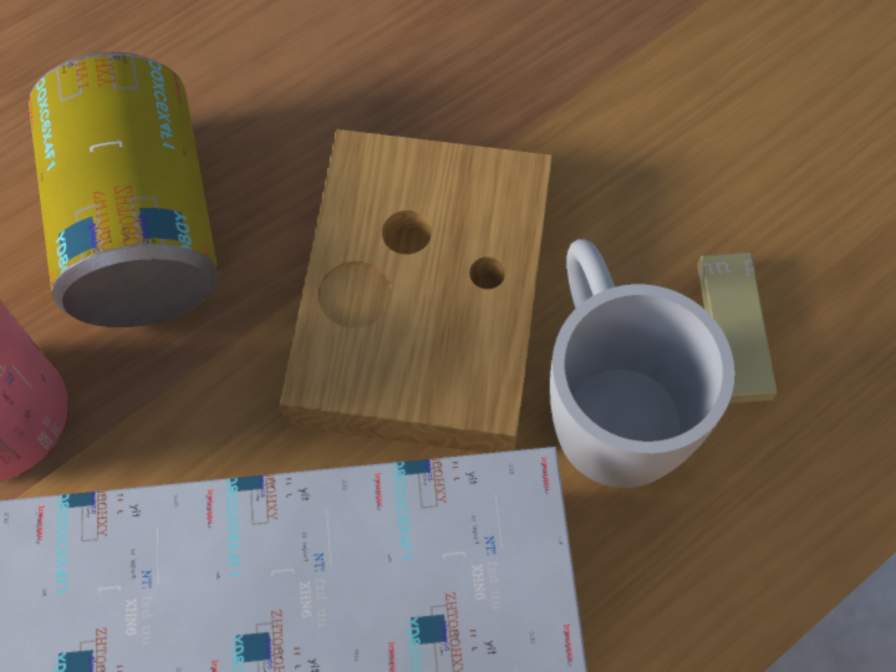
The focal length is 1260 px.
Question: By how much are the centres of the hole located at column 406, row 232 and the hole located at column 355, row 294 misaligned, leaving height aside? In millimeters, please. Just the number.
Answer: 39

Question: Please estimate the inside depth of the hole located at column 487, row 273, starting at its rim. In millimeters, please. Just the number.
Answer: 22

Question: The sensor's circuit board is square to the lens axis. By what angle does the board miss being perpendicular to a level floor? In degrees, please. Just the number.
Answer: 67

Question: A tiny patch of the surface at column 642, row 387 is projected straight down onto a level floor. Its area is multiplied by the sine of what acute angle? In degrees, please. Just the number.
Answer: 90

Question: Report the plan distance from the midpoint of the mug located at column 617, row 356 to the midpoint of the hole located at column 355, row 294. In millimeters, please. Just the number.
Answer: 134

